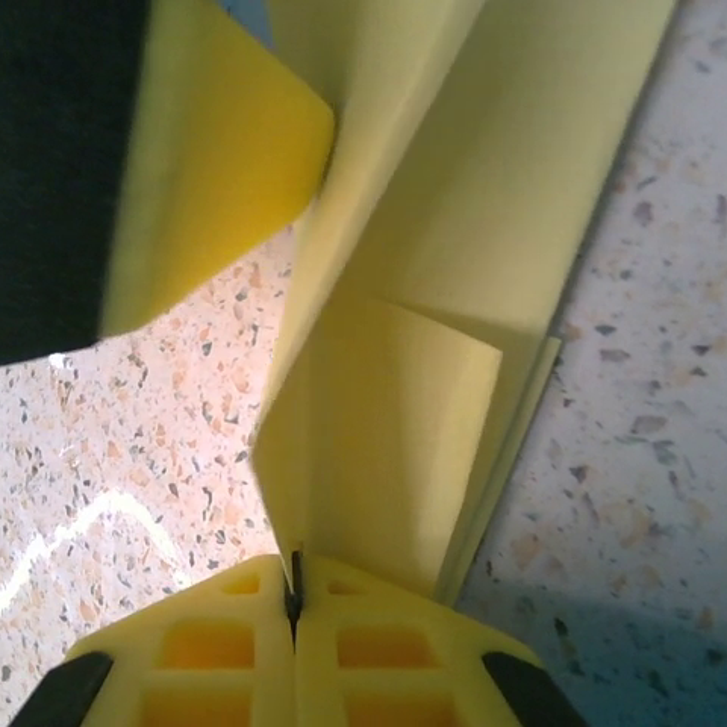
(1) If the hand keeps moving straight where it points, how far until the fingertips are level with the yellow paper at pixel <471, 235>?
Solution: 11 millimeters
(2) what in-plane offset gets the end effector aligned with the yellow paper at pixel <471, 235> in the wrist cam view
Solution: 23 millimeters right / 53 millimeters up
